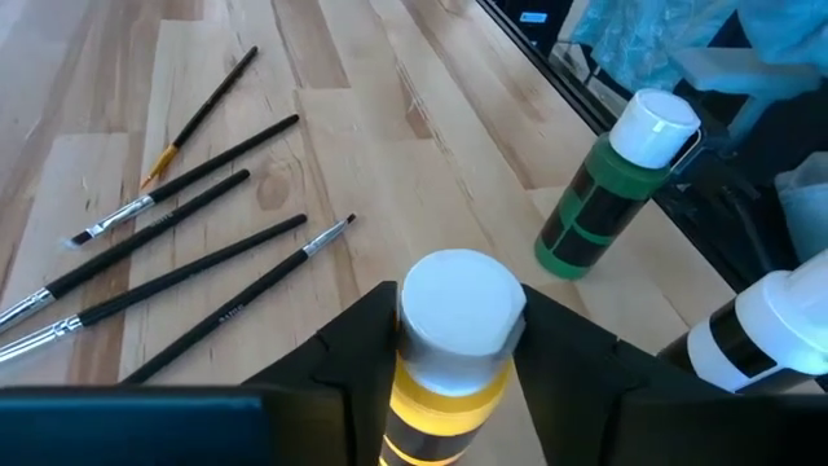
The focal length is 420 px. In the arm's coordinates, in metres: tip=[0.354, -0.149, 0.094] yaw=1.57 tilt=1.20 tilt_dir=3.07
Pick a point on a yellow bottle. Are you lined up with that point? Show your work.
Yellow bottle: pixel (445, 376)
Spot straight below the gripper: (455, 309)
Error right in the picture ≈ -0.006 m
Error up in the picture ≈ -0.024 m
Picture right, in the arm's axes = (cos(yaw), sin(yaw)) = (cos(1.57), sin(1.57)) = (0.001, 1.000)
Picture up, in the arm's axes = (-sin(yaw), cos(yaw)) = (-1.000, 0.001)
Move = error right × picture right + error up × picture up = -0.006 × (0.001, 1.000) + (-0.024) × (-1.000, 0.001) = (0.024, -0.006) m
Target = tip + move = (0.354, -0.149) + (0.024, -0.006) = (0.378, -0.155) m
Length of the move = √(0.024² + (-0.006)²) = 0.025 m
Lined up (within 0.02 m)? 0.025 ≥ 0.02, so no
